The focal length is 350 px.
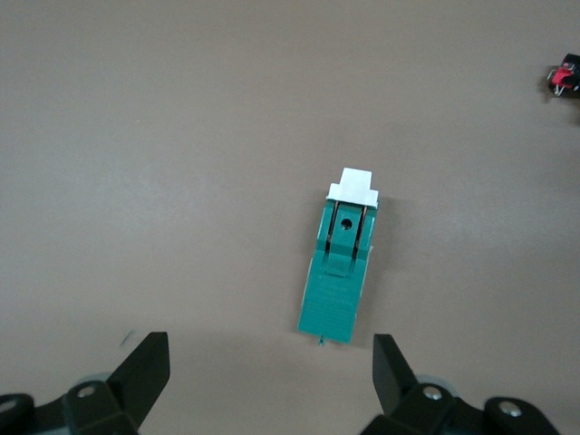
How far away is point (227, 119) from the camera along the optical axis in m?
0.353

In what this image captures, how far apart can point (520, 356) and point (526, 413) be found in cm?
23.1

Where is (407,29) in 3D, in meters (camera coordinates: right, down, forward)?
(0.112, -0.188, 0.341)

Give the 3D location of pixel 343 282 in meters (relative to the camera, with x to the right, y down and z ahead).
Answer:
(0.041, 0.049, 0.280)

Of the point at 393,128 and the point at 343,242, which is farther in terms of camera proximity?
the point at 393,128

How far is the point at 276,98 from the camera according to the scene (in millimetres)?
349

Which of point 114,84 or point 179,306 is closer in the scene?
point 179,306

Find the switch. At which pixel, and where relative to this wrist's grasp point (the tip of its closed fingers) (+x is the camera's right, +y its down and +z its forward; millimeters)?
(340, 271), offset (48, -23, 115)

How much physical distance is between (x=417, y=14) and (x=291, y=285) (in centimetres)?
29.0

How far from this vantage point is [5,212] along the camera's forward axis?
372 millimetres

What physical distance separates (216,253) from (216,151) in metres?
0.101

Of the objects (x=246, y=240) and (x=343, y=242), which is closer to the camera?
(x=343, y=242)

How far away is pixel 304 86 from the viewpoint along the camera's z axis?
34.7cm

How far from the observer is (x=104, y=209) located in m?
0.356

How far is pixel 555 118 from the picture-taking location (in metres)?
0.307

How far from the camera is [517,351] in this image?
28.2 centimetres

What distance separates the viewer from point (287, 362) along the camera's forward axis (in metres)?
0.306

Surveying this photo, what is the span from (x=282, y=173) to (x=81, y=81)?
0.837 ft
